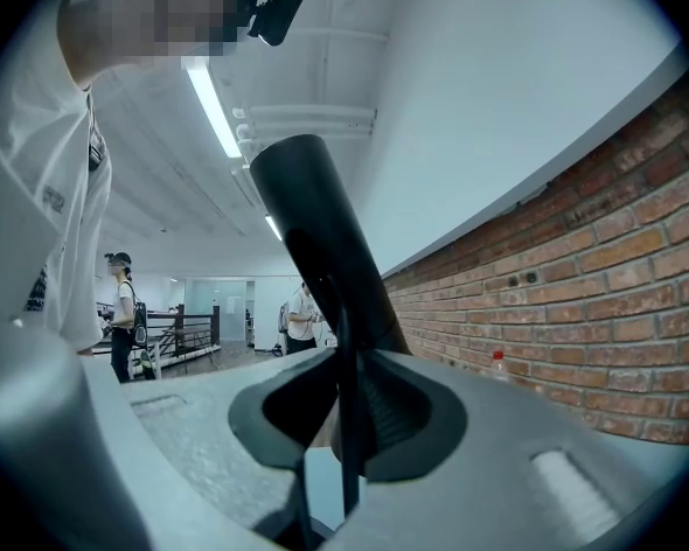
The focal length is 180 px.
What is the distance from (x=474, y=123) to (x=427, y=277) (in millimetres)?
782

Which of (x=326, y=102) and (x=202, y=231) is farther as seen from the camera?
(x=202, y=231)

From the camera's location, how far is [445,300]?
0.816 m

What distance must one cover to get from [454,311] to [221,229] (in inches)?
215.35

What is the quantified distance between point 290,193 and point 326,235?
0.104ft

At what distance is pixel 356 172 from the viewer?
2.020 meters

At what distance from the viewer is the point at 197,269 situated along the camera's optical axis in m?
4.336

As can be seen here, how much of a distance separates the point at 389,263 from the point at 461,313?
0.604 metres

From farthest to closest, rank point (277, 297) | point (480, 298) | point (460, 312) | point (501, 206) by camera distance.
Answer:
point (277, 297) → point (460, 312) → point (480, 298) → point (501, 206)

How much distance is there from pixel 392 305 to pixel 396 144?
1238mm

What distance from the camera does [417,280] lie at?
1.088m

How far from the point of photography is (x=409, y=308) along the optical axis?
1208mm

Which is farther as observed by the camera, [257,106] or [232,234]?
[232,234]

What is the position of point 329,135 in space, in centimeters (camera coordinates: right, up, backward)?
(-14.2, 129.2, -135.5)

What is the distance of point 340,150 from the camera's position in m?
1.867

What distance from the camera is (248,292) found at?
5982 millimetres

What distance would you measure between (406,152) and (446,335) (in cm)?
100.1

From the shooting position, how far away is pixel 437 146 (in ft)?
1.834

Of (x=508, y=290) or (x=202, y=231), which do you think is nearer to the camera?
(x=508, y=290)

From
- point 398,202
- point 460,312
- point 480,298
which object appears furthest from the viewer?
point 398,202

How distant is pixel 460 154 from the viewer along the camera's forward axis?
45.5 centimetres

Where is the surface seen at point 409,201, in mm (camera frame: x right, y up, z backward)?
(346, 393, -857)

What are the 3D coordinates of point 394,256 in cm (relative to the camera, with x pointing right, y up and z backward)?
(32.2, 12.3, -111.1)
